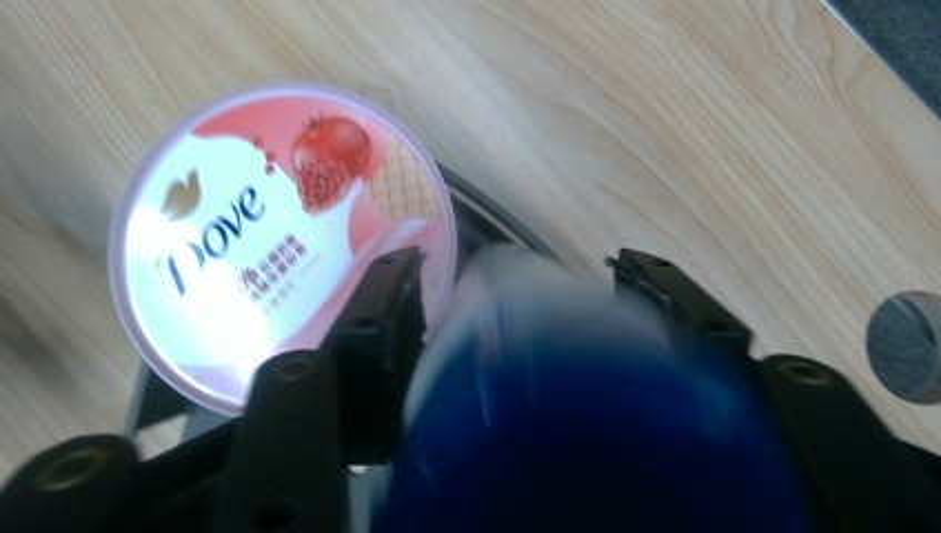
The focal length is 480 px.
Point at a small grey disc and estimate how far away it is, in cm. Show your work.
Position in the image: (904, 343)
Endpoints: (903, 292), (903, 398)
Span in the image = 398 - 292 = 106 px
Actual span ≈ 4.8 cm
Distance from the camera = focal length * actual span / span in the image = 480 * 4.8 / 106 = 21.7 cm
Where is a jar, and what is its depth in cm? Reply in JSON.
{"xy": [276, 238], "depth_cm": 13.4}
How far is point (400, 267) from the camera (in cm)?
10.4
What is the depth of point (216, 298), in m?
0.132
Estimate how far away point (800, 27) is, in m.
0.227
